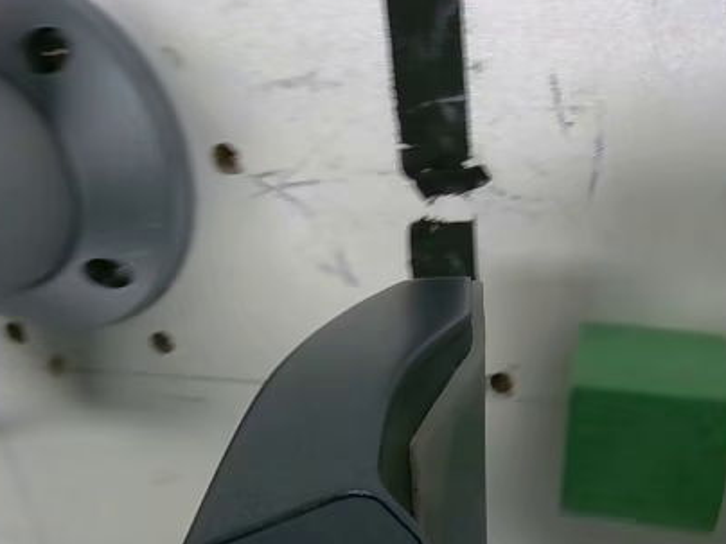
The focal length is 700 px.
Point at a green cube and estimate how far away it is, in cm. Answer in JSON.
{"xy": [653, 410], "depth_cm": 15.1}
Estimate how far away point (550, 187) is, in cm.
17.3
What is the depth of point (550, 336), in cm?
19.1
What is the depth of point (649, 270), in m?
0.177
